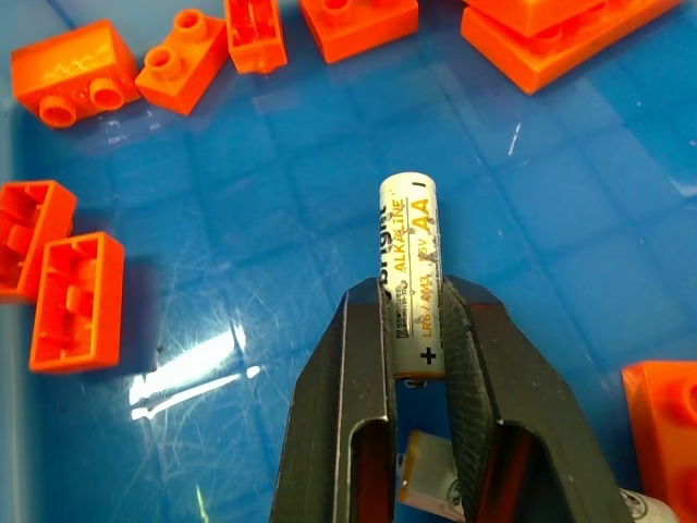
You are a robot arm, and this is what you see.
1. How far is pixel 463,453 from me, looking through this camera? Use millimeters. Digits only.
73
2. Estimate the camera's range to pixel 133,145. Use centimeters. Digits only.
13.9
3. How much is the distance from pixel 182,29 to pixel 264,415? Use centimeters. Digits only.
12.1
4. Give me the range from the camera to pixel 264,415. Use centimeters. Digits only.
10.5
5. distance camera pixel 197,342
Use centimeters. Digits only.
11.3
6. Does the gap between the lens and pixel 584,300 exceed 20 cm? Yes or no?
No
